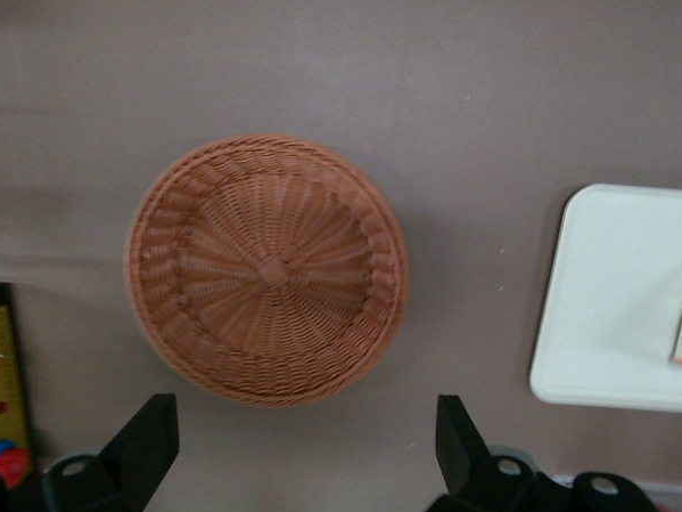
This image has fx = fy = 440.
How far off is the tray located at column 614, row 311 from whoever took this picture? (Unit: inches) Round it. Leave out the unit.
20
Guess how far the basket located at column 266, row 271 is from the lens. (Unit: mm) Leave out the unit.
505
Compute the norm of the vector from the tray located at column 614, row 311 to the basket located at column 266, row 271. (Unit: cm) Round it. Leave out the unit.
41
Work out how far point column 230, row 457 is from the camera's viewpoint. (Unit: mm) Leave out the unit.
582
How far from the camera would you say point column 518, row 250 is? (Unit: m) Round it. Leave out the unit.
0.51
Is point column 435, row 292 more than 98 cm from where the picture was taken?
Nope.
